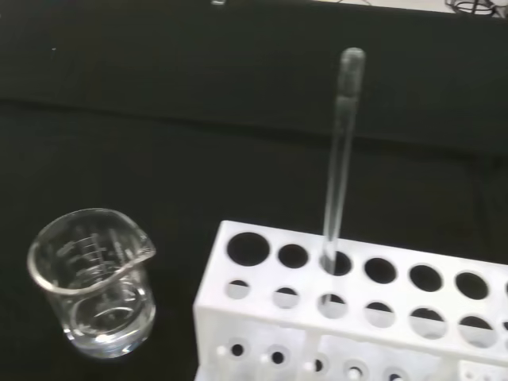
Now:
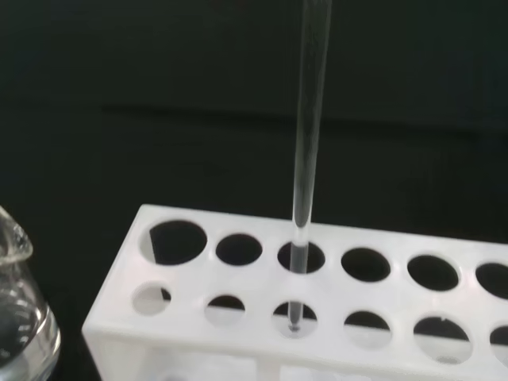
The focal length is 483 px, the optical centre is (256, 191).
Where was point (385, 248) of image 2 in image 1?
[394, 259]
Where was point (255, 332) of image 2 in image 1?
[306, 313]
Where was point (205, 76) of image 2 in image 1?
[249, 93]
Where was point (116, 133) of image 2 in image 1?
[179, 145]
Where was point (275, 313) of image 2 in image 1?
[318, 301]
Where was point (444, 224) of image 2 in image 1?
[441, 232]
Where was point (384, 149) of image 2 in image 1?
[397, 166]
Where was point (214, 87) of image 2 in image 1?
[257, 104]
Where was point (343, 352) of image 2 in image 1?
[363, 329]
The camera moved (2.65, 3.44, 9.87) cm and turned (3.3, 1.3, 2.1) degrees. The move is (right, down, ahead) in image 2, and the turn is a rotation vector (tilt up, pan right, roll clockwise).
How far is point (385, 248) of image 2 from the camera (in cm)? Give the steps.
Same point in image 1: (394, 259)
Lens distortion: small
Corrected for the turn = (394, 259) rotated by (-3.3, -1.3, -2.1) degrees = (386, 282)
Parallax in y = 282 - 248 = 34 px
Pixels from centre = 282 - 191 = 91 px
Depth = (focal length × move down - pixels from centre × move ahead) / parallax = (483 × 3.44 - 91 × 9.87) / 34 = (1661.52 - 898.17) / 34 = 763.35 / 34 = 22.5 cm
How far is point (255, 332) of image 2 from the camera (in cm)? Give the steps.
Same point in image 1: (306, 313)
Lens distortion: small
Corrected for the turn = (306, 313) rotated by (-3.3, -1.3, -2.1) degrees = (301, 341)
Parallax in x = 301 - 255 = 46 px
Pixels from centre = 301 - 256 = 45 px
Depth = (focal length × move right - pixels from centre × move ahead) / parallax = (483 × 2.65 - 45 × 9.87) / 46 = (1279.95 - 444.15) / 46 = 835.8 / 46 = 18.2 cm
